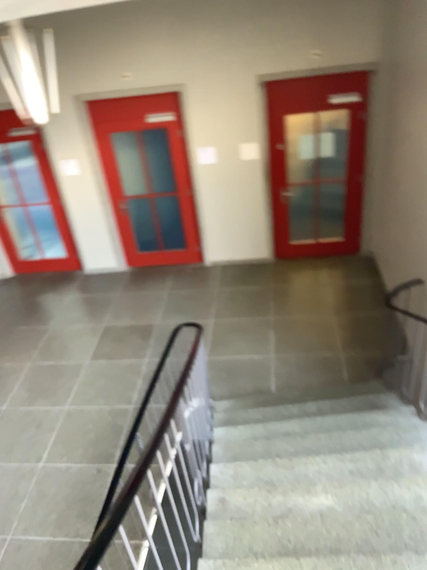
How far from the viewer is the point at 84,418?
4.74 meters

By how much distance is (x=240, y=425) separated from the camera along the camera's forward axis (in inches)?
153

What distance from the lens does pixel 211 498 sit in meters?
2.79

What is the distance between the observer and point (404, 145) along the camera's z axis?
189 inches

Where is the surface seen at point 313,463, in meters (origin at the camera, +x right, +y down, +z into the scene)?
(0.65, 1.18, 3.15)

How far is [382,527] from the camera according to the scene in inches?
95.7

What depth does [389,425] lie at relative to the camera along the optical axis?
143 inches

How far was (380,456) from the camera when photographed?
317 cm

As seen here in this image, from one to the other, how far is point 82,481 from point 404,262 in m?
3.66

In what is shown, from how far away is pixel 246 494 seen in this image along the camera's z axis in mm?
2824

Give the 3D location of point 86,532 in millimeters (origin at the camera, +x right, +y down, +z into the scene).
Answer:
(-996, 1939, 3740)

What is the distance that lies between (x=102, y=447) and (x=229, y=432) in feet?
4.41

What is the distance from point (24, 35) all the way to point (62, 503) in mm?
3670

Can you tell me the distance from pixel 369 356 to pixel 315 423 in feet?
4.70

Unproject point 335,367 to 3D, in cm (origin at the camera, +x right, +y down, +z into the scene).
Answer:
(124, 86, 489)

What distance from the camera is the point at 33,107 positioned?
3773 millimetres
